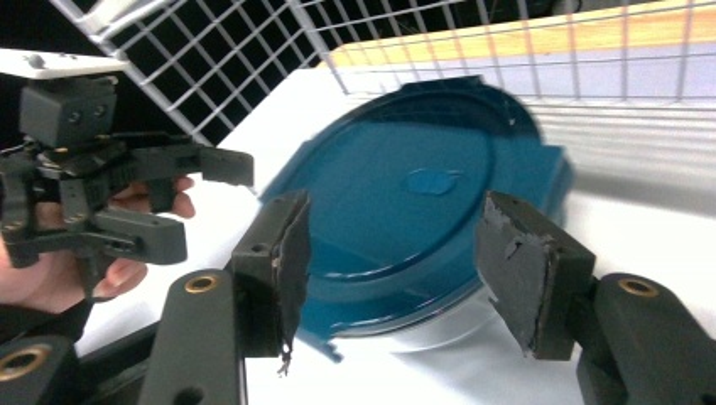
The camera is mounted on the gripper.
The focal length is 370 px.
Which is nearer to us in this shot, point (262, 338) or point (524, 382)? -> Point (262, 338).
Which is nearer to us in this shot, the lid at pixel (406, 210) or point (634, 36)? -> The lid at pixel (406, 210).
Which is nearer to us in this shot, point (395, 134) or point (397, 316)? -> Point (397, 316).
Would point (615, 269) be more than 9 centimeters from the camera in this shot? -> Yes.
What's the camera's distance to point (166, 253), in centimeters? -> 17.4 centimeters.
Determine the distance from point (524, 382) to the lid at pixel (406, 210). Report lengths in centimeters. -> 9.4 centimeters.
